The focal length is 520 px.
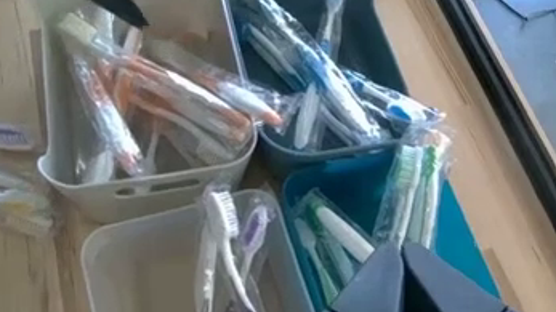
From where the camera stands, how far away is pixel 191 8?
47.0 cm

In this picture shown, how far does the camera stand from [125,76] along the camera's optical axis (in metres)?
0.406

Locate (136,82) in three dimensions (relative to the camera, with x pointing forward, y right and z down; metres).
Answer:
(0.406, -0.102, -0.054)

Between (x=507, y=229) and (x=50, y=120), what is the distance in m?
0.374

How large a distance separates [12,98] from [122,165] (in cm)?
17.3

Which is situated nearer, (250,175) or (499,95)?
(250,175)

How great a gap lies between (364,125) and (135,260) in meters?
0.192

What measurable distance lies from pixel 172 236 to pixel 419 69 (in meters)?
0.299

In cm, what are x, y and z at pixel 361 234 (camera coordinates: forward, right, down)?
(36.5, 6.0, 5.6)

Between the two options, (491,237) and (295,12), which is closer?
(491,237)

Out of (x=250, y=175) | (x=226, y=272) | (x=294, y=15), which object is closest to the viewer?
(x=226, y=272)

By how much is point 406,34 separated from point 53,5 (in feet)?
1.065

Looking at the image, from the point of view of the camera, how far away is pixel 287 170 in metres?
0.381

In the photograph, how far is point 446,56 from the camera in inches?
20.81

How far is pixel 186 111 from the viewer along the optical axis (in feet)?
1.276

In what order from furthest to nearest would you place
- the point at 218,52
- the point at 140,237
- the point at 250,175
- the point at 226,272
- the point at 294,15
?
the point at 294,15 > the point at 218,52 > the point at 250,175 > the point at 140,237 > the point at 226,272

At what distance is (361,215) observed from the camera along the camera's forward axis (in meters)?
0.387

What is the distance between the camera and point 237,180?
0.365 m

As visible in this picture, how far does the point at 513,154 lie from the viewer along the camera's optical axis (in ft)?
1.565

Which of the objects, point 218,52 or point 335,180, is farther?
point 218,52

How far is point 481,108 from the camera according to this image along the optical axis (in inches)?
19.68

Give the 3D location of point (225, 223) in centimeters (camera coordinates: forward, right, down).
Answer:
(33.3, -3.2, 4.2)

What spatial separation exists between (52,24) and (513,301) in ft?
1.428
